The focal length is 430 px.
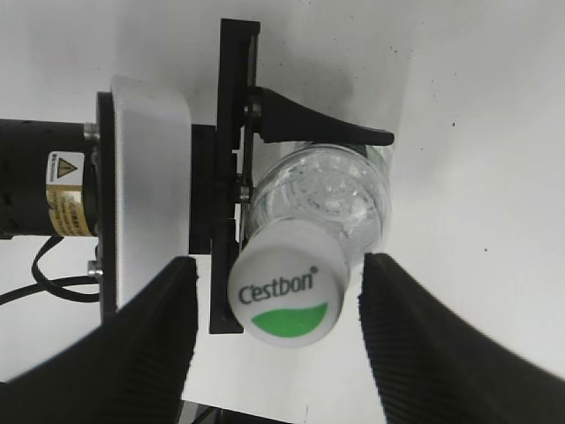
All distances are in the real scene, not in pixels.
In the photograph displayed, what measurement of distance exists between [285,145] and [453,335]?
0.214 metres

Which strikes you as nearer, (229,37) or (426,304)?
(426,304)

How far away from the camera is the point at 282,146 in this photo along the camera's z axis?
0.932ft

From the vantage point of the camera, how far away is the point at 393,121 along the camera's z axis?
0.266m

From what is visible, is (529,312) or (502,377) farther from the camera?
(529,312)

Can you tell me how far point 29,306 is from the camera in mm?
366

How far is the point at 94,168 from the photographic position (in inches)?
7.56

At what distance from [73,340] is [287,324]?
0.326m

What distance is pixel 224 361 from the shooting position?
34.4 centimetres

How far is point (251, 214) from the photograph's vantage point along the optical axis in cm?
18.2

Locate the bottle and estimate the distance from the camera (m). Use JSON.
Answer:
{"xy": [327, 199], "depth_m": 0.163}

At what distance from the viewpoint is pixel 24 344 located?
0.382m

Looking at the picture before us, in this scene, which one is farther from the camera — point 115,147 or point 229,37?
point 229,37

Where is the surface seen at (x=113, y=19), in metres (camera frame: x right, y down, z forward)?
(-0.110, -0.113, 0.281)

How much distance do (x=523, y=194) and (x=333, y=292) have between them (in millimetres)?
205

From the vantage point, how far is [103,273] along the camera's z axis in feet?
0.448

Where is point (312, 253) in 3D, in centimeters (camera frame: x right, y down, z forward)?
(0.7, 1.5, 11.0)

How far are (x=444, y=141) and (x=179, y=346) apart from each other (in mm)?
213
